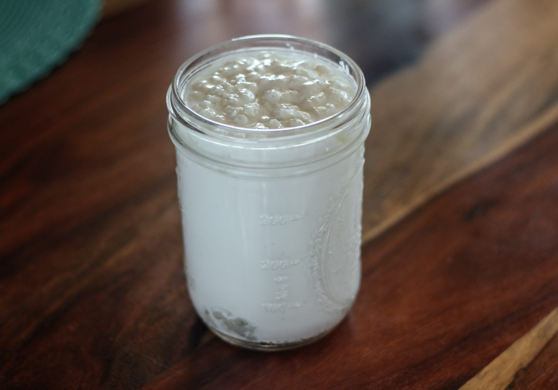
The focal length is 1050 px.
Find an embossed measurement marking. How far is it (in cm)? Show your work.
Pixel: (278, 219)
Endpoints: (259, 221), (303, 216)
Apparent size = sqrt((303 - 259)**2 + (221 - 216)**2) = 44 px
Actual size ~ 2.0 cm
Depth = focal length * actual size / apparent size = 1050 * 2.0 / 44 = 47.7 cm
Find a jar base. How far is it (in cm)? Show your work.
Pixel: (268, 345)
Endpoints: (209, 329), (330, 332)
Apparent size = sqrt((330 - 209)**2 + (332 - 329)**2) = 121 px
Actual size ~ 5.9 cm
Depth = focal length * actual size / apparent size = 1050 * 5.9 / 121 = 51.2 cm
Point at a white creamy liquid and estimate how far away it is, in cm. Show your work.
Pixel: (272, 219)
Endpoints: (268, 52), (274, 342)
Apparent size = sqrt((274 - 268)**2 + (342 - 52)**2) = 290 px
Actual size ~ 13.4 cm
Depth = focal length * actual size / apparent size = 1050 * 13.4 / 290 = 48.5 cm
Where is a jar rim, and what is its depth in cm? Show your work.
Pixel: (244, 132)
Endpoints: (167, 97), (363, 79)
Apparent size = sqrt((363 - 167)**2 + (97 - 79)**2) = 197 px
Actual size ~ 8.7 cm
Depth = focal length * actual size / apparent size = 1050 * 8.7 / 197 = 46.4 cm
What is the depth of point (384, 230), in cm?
58.6
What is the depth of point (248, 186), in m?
0.46
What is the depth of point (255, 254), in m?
0.48
